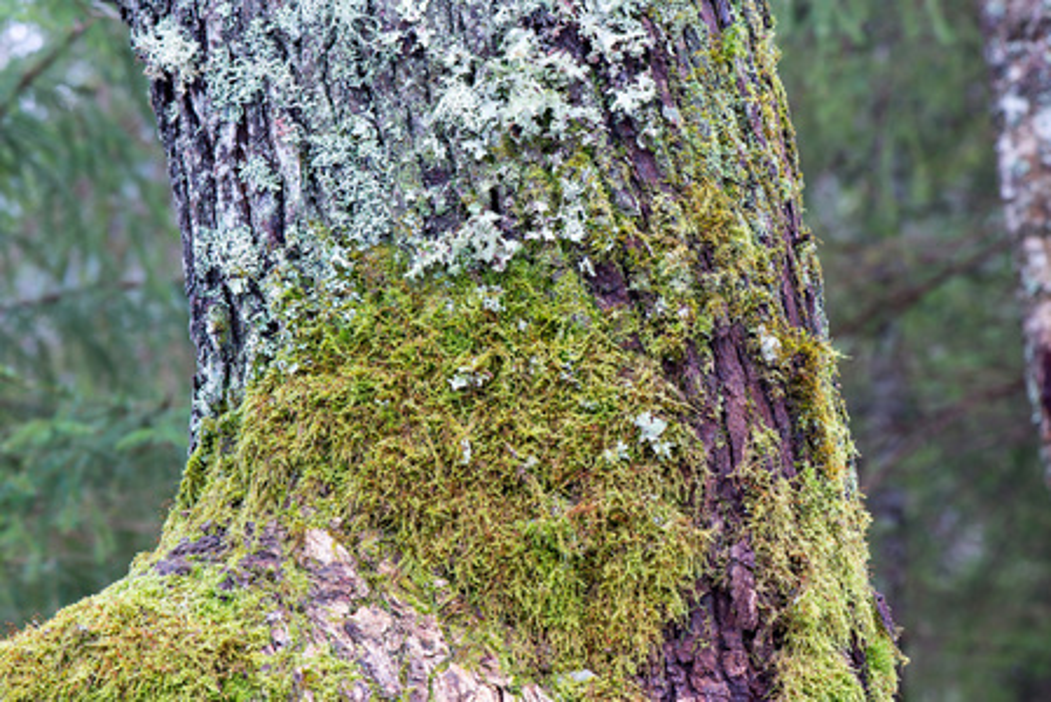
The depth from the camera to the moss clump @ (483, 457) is 58.9 cm.
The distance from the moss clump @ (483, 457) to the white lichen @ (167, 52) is 30.2 cm.
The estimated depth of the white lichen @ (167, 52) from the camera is 64.0 cm.
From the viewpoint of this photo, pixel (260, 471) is 60.4 cm away.
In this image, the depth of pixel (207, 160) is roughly 64.1 cm.
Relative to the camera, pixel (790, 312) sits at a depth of 63.1 cm.
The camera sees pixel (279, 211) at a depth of 62.3 cm.
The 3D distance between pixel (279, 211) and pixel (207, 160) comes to 6.0 cm.
